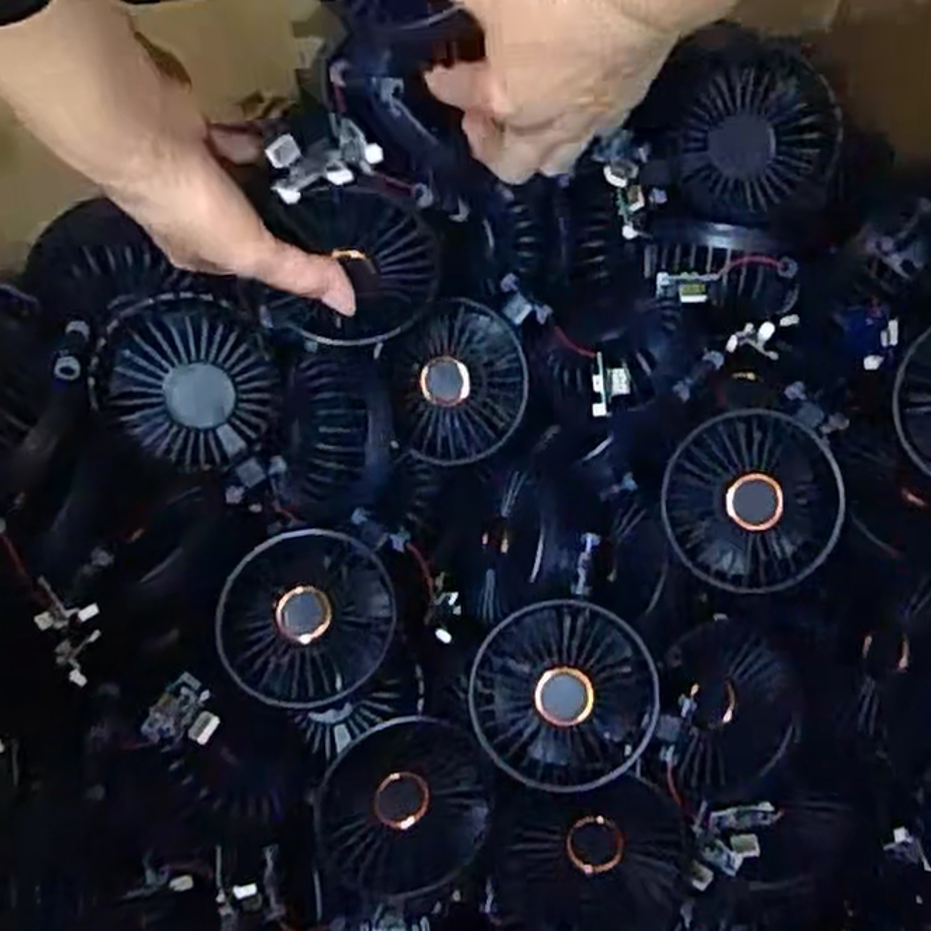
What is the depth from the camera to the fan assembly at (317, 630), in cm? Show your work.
Opposite edges: (214, 619), (399, 619)
Actual size across the line of sight ≈ 8.9 cm
Size in the image = 399 - 214 = 185 px
Focal length ≈ 1050 px
Depth = focal length × actual size / size in the image = 1050 × 8.9 / 185 = 50.5 cm
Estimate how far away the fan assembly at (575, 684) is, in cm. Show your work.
Opposite edges: (562, 599), (562, 794)
Actual size across the line of sight ≈ 9.3 cm
Size in the image = 794 - 599 = 195 px
Depth = focal length × actual size / size in the image = 1050 × 9.3 / 195 = 50.1 cm
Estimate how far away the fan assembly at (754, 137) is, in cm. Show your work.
Opposite edges: (663, 138), (842, 138)
Actual size across the line of sight ≈ 8.9 cm
Size in the image = 842 - 663 = 179 px
Depth = focal length × actual size / size in the image = 1050 × 8.9 / 179 = 52.2 cm
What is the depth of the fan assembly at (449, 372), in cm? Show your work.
Opposite edges: (456, 298), (456, 467)
Actual size across the line of sight ≈ 8.7 cm
Size in the image = 467 - 298 = 169 px
Depth = focal length × actual size / size in the image = 1050 × 8.7 / 169 = 54.1 cm
